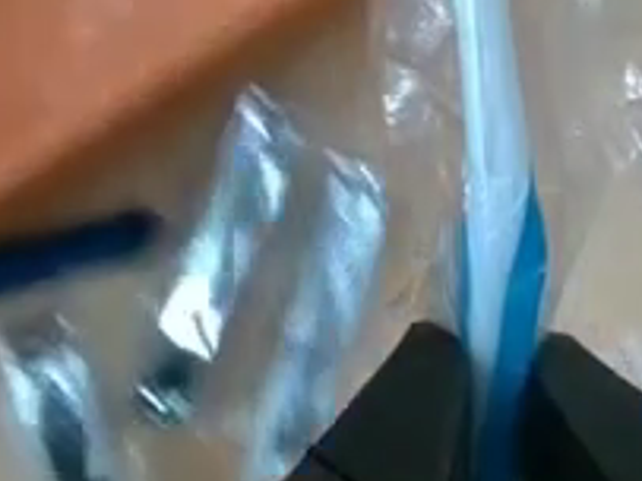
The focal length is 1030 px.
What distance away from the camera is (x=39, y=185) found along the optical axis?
0.21 metres

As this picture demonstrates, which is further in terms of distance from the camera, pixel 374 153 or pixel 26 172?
pixel 374 153

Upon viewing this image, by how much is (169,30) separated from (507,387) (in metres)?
0.17

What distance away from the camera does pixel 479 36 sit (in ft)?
0.34

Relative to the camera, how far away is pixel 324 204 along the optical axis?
0.806ft

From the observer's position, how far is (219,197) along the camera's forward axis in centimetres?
24.3

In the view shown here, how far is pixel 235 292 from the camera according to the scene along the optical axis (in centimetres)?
23.8

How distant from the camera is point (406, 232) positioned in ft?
0.81

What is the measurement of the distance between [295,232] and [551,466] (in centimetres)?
15.9

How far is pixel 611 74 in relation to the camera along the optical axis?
264mm

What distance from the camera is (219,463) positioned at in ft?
0.75

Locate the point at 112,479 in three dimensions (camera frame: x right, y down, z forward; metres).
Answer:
(-0.044, 0.051, 0.225)

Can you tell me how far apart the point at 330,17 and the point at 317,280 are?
0.07 m

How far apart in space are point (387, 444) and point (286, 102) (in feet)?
0.59

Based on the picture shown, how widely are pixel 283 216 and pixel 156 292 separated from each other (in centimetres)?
3.4

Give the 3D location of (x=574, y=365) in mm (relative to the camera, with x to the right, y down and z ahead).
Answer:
(24, 12, 95)

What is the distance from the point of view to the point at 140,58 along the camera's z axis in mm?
247

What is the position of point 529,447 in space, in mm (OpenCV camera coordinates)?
(19, 19, 94)

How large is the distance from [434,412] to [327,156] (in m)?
0.17
